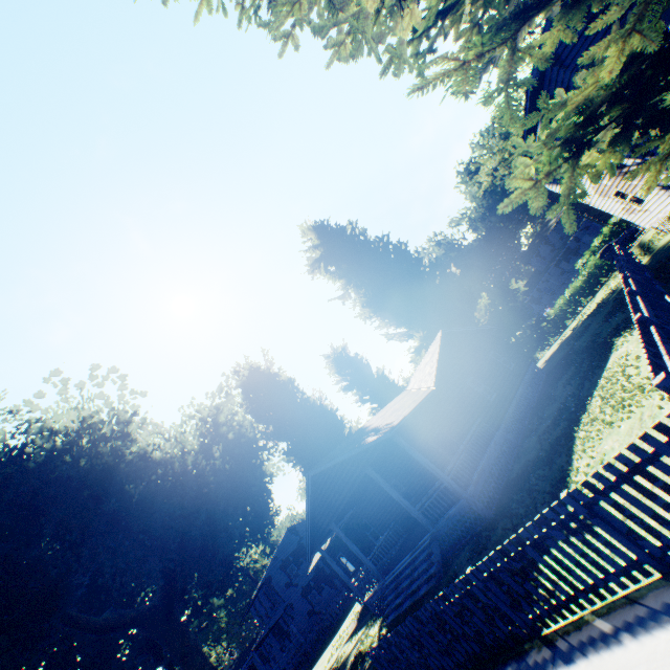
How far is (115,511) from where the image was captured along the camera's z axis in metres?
19.7

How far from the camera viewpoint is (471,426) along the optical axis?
16.7 m

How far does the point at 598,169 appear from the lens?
3.63m

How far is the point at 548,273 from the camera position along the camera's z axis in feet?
199

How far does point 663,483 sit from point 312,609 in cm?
4267

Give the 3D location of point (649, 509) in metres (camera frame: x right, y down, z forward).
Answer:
(3.81, 2.11, 4.05)

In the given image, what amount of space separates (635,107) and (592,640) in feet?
20.8

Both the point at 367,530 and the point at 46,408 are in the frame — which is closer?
the point at 367,530

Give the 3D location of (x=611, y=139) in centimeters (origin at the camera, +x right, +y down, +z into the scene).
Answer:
(293, -207, 355)

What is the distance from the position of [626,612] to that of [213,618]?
137ft

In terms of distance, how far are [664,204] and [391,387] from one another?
2363 cm

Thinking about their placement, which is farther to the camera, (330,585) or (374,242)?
(330,585)

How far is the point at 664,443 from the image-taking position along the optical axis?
3.82 m

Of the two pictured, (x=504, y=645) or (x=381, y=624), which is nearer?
(x=504, y=645)

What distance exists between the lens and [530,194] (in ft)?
13.3

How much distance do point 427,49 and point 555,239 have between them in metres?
66.7

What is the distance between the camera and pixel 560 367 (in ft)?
64.5

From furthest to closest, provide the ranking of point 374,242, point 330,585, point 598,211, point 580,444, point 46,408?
point 598,211 → point 330,585 → point 374,242 → point 46,408 → point 580,444

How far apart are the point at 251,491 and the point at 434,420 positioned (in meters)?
18.8

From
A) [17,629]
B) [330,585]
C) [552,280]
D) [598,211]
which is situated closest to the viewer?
[17,629]

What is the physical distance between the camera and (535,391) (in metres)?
20.5

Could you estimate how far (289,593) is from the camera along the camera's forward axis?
3631cm

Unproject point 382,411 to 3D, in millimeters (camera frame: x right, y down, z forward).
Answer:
(2897, 4680, 20375)
